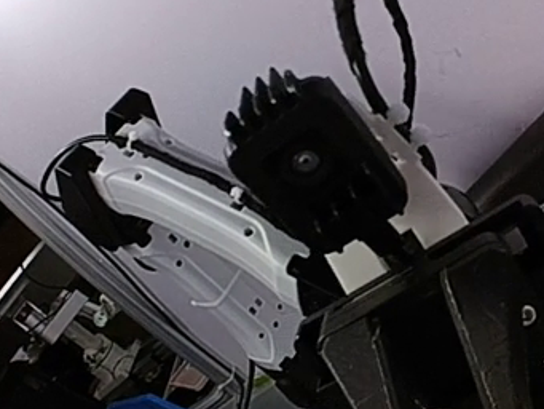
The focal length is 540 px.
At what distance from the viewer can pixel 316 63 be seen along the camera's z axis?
0.656 meters

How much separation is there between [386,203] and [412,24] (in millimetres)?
533

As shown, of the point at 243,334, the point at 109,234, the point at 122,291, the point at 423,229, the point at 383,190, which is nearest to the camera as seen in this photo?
the point at 383,190

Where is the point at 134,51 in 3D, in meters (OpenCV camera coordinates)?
(-0.180, -0.195, 0.673)

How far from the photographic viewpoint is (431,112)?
0.668 metres

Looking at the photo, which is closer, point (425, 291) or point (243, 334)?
point (425, 291)

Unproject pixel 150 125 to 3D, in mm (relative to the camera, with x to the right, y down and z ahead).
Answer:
(-92, -59, 403)

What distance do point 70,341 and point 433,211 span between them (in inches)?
53.42

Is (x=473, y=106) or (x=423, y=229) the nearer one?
(x=423, y=229)

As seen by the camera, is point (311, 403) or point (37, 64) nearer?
point (311, 403)

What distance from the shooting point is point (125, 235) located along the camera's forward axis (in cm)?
44.1

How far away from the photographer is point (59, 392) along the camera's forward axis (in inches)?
78.19

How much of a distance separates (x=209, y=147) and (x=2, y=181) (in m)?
0.328

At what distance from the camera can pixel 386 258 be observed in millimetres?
186

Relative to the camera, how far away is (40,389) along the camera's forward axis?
1.941 meters

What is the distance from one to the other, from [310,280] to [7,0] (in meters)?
0.610

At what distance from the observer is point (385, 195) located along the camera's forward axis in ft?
0.510

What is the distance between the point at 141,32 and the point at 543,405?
2.094 ft

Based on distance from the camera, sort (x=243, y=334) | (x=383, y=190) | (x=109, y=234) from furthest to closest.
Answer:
(x=243, y=334) > (x=109, y=234) > (x=383, y=190)

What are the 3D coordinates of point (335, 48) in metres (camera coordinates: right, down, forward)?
(0.075, -0.191, 0.645)

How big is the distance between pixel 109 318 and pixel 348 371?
1.330 meters

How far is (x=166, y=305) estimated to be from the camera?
0.833m

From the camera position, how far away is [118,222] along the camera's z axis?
0.428 metres
